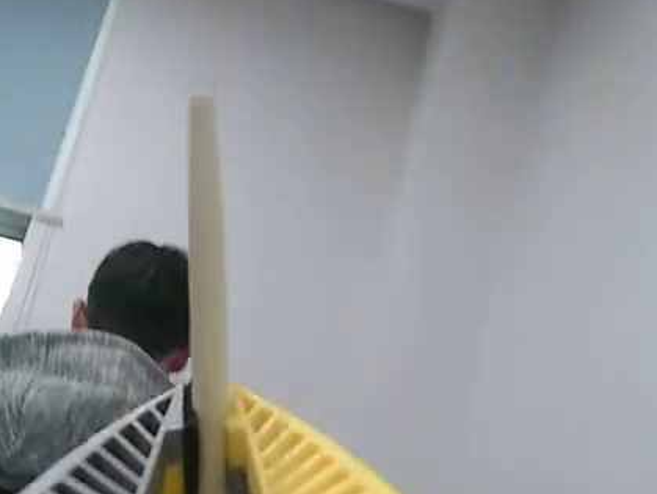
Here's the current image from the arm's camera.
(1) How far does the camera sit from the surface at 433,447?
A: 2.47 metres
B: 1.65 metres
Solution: B
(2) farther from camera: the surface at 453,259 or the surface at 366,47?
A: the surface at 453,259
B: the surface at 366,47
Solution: B
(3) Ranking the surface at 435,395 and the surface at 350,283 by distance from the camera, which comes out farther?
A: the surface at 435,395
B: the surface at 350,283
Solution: B
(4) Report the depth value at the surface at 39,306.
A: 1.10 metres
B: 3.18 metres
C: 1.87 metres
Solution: C
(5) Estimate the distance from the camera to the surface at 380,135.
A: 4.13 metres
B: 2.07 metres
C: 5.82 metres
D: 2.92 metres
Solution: B
